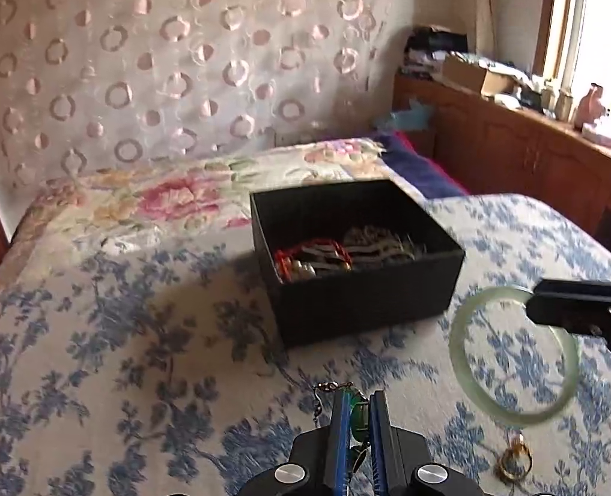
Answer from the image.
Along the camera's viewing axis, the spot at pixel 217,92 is 1.9 m out.
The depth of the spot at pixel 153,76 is 1.7 m.
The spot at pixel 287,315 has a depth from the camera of 0.2 m.
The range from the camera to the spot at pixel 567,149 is 1.1 m.
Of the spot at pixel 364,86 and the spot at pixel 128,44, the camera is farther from the spot at pixel 364,86.
